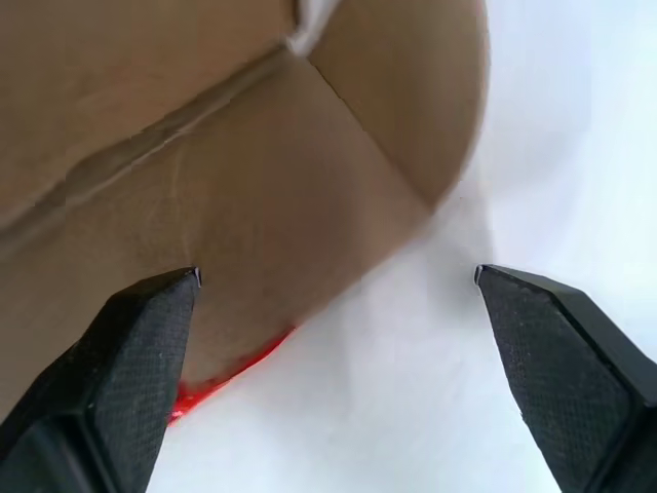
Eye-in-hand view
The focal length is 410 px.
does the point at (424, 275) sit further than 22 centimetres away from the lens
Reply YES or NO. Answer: NO
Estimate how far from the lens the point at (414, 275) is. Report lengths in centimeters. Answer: 10.6 centimetres
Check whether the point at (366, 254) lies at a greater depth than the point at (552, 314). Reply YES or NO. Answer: YES
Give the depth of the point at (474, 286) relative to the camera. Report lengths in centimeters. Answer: 10.6 centimetres
